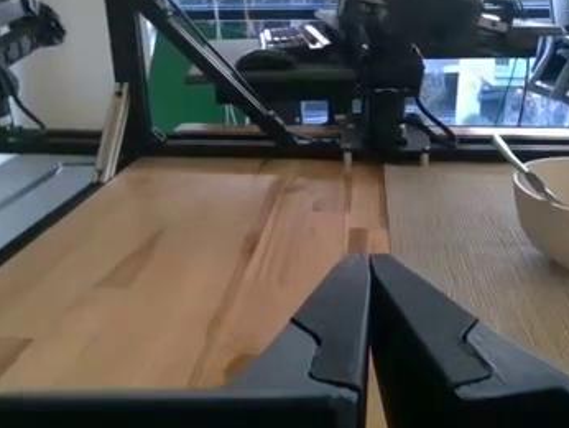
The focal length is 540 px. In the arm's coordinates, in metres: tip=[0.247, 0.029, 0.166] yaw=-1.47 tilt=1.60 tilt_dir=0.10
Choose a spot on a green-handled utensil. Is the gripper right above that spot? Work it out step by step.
Green-handled utensil: at (520, 167)
Spot straight below the gripper: below the image
Gap right in the image: about 0.178 m
Gap up in the image: about 0.393 m
Image right, in the arm's axes = (cos(yaw), sin(yaw)) = (cos(-1.47), sin(-1.47)) = (0.101, -0.995)
Image up, in the arm's axes = (-sin(yaw), cos(yaw)) = (0.995, 0.101)
Move = gap right * image right + gap up * image up = 0.178 * (0.101, -0.995) + 0.393 * (0.995, 0.101) = (0.409, -0.137) m
Target = tip + move = (0.247, 0.029) + (0.409, -0.137) = (0.656, -0.108) m
Distance to move = sqrt(0.409^2 + (-0.137)^2) = 0.431 m
Lined up (within 0.02 m)? 0.431 >= 0.02, so no
